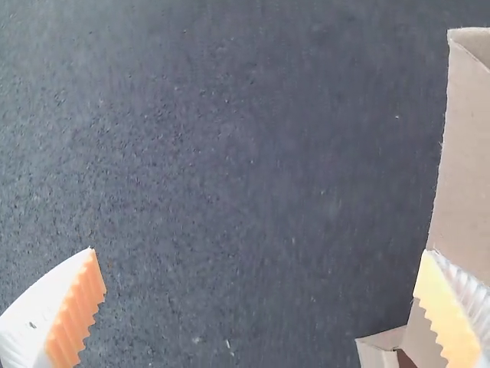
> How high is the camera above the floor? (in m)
approximately 0.254 m
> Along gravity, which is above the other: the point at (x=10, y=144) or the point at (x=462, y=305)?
the point at (x=462, y=305)
